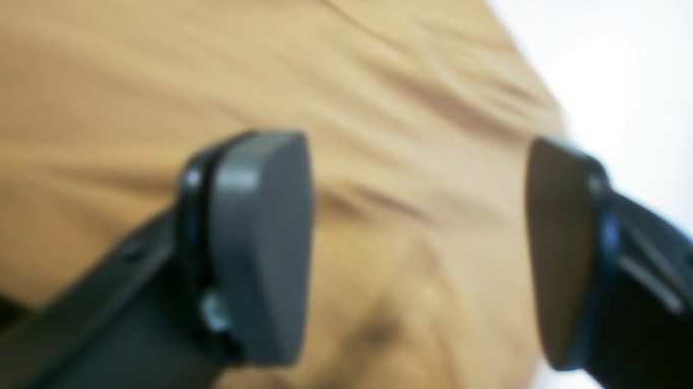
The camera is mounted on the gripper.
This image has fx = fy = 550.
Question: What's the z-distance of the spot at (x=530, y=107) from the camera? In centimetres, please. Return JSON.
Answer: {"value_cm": 27.5}

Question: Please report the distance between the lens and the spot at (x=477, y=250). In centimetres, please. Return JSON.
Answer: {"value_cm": 21.2}

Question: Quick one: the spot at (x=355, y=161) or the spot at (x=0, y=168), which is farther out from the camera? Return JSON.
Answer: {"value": "spot at (x=355, y=161)"}

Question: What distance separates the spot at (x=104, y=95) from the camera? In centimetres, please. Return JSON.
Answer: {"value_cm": 20.5}

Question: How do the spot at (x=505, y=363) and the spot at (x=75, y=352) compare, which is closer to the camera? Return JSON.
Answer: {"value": "spot at (x=75, y=352)"}

